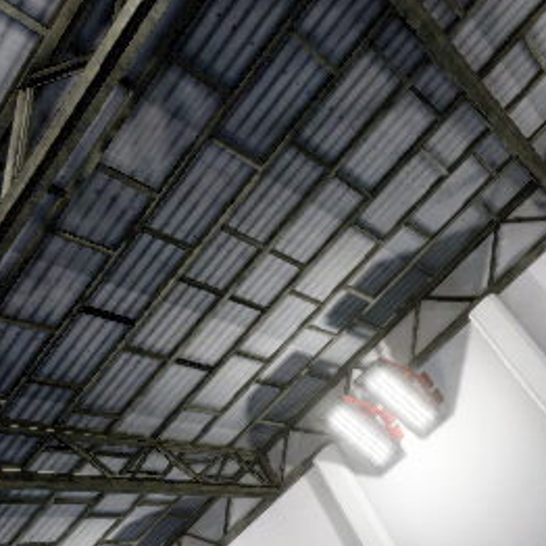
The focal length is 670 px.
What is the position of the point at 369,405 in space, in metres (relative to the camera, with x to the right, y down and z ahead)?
(1.80, 2.48, 12.00)

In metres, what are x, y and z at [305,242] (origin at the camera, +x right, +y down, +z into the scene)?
(0.52, -0.36, 10.22)

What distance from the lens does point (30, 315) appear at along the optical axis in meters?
8.95

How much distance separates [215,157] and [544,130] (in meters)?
5.42

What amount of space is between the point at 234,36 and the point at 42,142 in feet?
8.03

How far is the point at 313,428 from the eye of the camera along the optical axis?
13.1m

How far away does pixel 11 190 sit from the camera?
660 centimetres

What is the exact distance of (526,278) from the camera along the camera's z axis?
11039 mm

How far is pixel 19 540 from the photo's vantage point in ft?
40.2

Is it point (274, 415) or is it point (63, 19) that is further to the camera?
point (274, 415)

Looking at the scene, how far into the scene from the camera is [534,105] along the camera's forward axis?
10.4 m

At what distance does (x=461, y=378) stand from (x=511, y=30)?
5.26m

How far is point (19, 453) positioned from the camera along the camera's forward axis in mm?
10620

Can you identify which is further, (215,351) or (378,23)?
(215,351)

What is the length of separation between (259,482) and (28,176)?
29.5 ft

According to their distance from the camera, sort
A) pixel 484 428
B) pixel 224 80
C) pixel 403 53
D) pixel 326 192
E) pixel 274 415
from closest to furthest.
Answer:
pixel 224 80 → pixel 403 53 → pixel 326 192 → pixel 484 428 → pixel 274 415

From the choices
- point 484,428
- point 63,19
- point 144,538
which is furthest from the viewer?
point 144,538

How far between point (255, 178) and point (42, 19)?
9.72ft

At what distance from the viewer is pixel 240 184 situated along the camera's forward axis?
9013 millimetres

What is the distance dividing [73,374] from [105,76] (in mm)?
5164

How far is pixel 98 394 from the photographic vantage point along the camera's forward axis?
10512mm

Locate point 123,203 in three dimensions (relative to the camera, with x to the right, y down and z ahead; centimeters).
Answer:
(-172, -72, 847)

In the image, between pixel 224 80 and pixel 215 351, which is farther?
pixel 215 351
